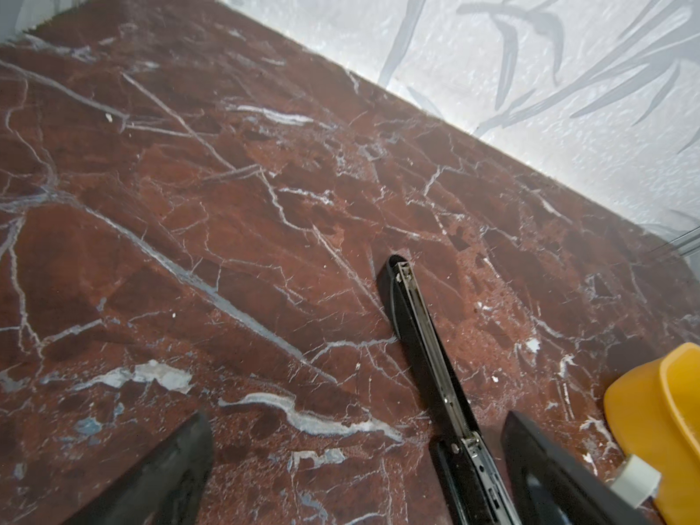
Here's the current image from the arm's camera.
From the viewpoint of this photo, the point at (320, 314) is 23.7 centimetres away.
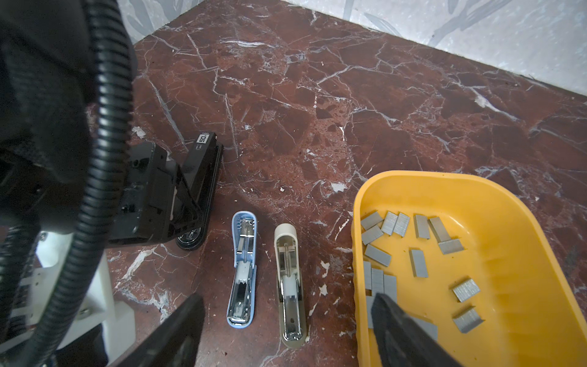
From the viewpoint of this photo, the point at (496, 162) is 29.4 centimetres away.
